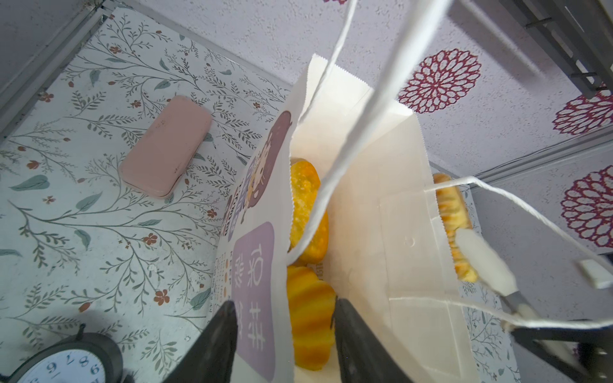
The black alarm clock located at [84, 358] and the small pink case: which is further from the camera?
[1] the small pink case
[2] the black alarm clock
[1] the small pink case
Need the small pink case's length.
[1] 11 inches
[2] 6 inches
[2] 6 inches
